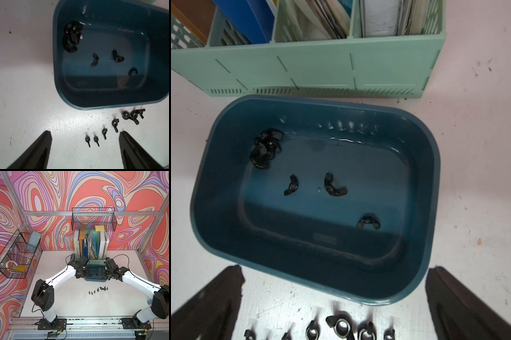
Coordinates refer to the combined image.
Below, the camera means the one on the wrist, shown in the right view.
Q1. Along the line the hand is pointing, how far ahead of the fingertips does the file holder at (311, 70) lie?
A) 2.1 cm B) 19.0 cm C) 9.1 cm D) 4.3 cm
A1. B) 19.0 cm

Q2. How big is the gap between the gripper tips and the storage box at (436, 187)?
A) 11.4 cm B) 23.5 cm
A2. A) 11.4 cm

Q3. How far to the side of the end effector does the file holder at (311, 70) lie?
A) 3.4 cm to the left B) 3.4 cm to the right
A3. A) 3.4 cm to the left

